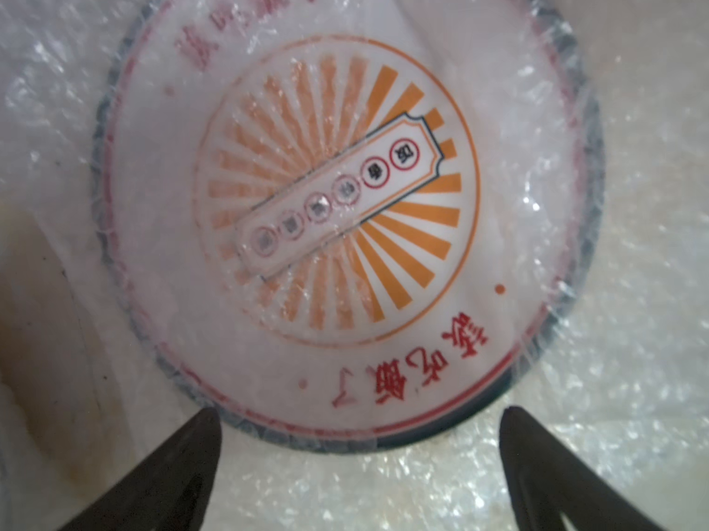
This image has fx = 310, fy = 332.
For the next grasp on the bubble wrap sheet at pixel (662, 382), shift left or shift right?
right
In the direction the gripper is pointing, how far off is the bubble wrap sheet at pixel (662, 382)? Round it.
2cm
